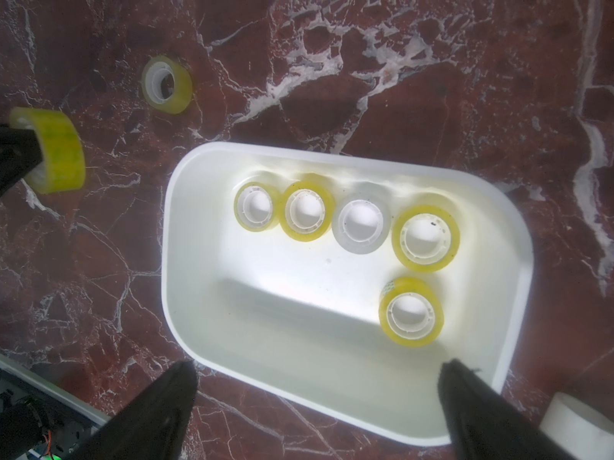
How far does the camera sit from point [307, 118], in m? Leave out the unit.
0.229
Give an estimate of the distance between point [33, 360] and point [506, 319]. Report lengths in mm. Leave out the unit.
600
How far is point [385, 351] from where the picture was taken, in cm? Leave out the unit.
22.6
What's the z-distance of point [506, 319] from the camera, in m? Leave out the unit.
0.144
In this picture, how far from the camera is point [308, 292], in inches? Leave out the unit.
9.6
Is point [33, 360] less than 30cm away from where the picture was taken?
No.
